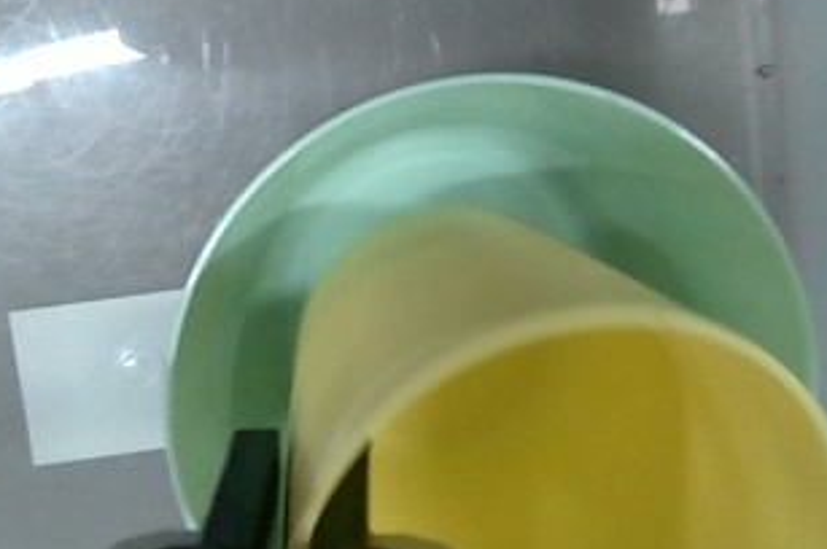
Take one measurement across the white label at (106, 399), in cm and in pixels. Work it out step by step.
Physical size ≈ 3.5 cm
Opposite edges: (94, 303), (114, 455)
Apparent size = √((114 − 94)² + (455 − 303)²) = 153 px
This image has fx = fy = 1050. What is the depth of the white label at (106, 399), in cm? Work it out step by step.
Distance = focal length × physical size / apparent size = 1050 × 3.5 / 153 = 24.0 cm
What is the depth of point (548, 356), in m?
0.211
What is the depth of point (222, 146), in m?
0.229
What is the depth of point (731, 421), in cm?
17.3
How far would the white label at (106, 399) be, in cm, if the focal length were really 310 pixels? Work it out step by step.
Distance = focal length × physical size / apparent size = 310 × 3.5 / 153 = 7.1 cm
